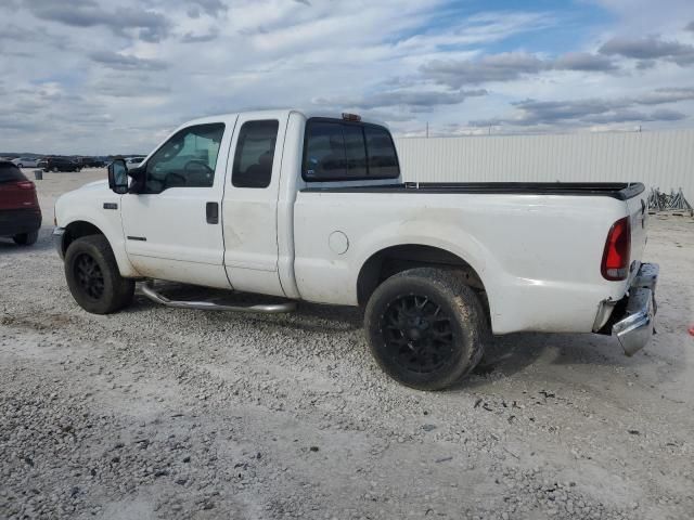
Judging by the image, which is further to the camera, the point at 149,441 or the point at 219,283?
the point at 219,283

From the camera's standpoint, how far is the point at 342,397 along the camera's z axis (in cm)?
409

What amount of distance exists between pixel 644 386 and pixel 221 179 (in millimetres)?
3649

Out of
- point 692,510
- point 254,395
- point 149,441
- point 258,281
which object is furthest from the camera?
point 258,281

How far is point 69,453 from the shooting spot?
3330 mm

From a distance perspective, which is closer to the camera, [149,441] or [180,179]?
[149,441]

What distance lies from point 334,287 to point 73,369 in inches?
84.8

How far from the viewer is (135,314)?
6.07 m

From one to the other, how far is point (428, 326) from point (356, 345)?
1246 mm

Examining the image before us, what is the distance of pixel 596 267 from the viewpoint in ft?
11.3

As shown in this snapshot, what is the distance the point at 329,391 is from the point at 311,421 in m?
0.48

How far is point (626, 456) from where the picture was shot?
129 inches

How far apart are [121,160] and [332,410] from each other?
3146 mm

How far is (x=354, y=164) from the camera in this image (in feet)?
17.5

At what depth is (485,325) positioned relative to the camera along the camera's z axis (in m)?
4.00

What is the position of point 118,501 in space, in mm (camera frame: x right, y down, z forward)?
(-1119, 1183, 2885)

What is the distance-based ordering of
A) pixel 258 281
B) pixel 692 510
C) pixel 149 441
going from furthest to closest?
pixel 258 281
pixel 149 441
pixel 692 510

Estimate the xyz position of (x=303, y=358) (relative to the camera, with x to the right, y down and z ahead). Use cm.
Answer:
(-36, 80, 482)

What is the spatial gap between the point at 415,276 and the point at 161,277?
2.69m

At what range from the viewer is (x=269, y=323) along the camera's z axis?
5699mm

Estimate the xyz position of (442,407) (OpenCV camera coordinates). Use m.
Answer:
(0.64, 0.98, 3.91)

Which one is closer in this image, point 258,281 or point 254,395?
point 254,395

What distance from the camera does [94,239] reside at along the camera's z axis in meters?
5.91
